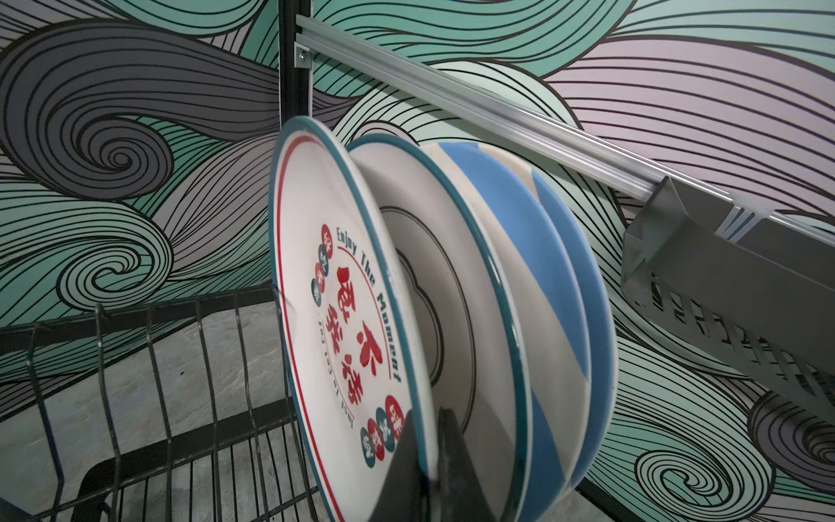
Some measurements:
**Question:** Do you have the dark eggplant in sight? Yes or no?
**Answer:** no

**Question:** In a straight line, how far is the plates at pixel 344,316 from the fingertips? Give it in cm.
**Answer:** 9 centimetres

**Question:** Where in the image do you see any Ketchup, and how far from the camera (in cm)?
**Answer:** No Ketchup in view, so I can't say.

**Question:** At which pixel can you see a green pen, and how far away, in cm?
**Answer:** I don't see any green pen in this image.

